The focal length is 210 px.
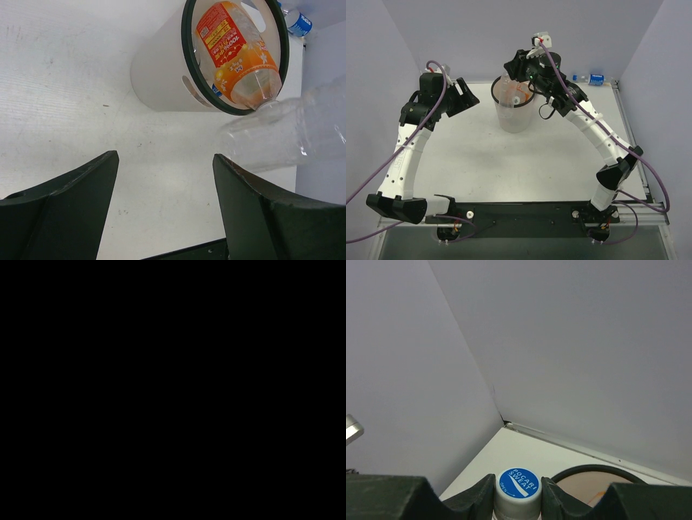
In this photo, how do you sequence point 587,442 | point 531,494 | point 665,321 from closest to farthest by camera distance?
point 531,494 → point 665,321 → point 587,442

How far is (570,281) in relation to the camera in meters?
0.407

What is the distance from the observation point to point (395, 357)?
1.885 ft

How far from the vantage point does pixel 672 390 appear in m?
0.433

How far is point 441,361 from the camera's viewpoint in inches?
26.84

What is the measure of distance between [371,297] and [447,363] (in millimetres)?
265

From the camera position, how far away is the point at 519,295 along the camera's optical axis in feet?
1.629

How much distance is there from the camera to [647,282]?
338 millimetres

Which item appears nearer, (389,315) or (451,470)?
(389,315)

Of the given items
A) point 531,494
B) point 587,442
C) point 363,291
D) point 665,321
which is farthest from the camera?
point 587,442

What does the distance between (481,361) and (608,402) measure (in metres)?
0.443

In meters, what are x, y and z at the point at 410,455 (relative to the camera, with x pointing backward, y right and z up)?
(-0.658, -0.333, -0.207)

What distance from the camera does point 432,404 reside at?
684 millimetres

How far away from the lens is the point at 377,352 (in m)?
0.541

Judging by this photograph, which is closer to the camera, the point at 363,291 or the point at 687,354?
the point at 687,354

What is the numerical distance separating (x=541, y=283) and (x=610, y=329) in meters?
0.172

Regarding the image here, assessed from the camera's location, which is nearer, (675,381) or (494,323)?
(675,381)

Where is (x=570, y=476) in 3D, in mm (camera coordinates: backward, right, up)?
(-544, 135, -223)

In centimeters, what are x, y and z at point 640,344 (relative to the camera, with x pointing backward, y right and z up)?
(-41.0, 23.8, 8.6)

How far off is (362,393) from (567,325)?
530 mm

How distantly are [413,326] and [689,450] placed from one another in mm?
781

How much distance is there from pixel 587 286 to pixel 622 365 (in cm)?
18.2

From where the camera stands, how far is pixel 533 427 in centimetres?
79.6
